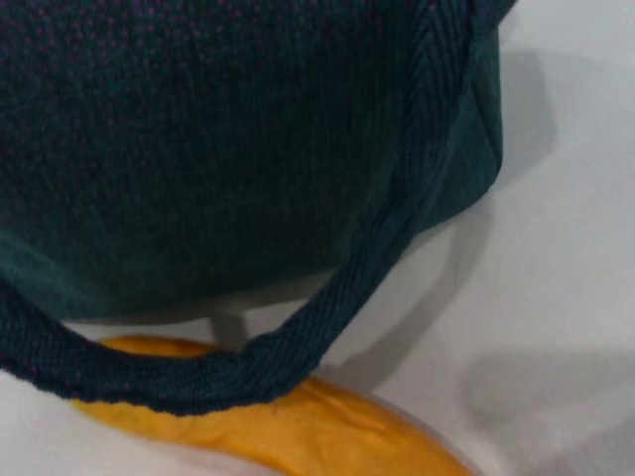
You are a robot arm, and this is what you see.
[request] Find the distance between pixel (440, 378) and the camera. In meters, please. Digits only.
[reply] 0.230
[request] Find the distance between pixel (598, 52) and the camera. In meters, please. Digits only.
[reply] 0.285
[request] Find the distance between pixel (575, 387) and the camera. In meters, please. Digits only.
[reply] 0.223
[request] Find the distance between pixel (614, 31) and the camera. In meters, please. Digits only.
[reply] 0.289
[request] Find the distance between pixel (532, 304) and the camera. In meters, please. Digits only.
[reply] 0.239
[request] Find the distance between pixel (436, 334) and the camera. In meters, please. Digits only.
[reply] 0.237
